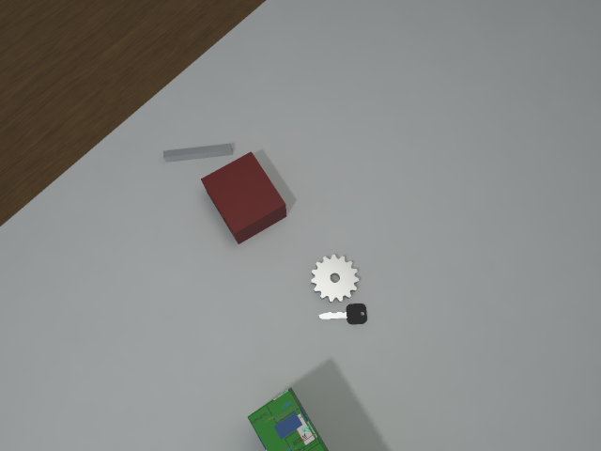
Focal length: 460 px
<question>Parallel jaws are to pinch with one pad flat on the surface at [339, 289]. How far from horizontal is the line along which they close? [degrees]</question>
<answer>90 deg.</answer>
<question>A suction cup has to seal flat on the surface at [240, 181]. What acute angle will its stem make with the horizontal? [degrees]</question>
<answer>90 deg.</answer>
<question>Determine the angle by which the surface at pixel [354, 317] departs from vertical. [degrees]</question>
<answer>90 deg.</answer>
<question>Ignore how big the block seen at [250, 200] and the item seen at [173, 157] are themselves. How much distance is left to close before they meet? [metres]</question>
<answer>0.026 m.</answer>
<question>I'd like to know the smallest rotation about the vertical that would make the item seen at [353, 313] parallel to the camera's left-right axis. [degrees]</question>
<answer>3 deg.</answer>
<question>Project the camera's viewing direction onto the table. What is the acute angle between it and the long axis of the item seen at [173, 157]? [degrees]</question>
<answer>82 deg.</answer>
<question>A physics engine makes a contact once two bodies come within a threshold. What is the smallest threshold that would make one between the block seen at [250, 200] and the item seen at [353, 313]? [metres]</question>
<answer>0.107 m.</answer>
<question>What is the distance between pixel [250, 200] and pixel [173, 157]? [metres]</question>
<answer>0.112 m.</answer>
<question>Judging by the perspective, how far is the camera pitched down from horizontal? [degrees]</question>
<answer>71 deg.</answer>
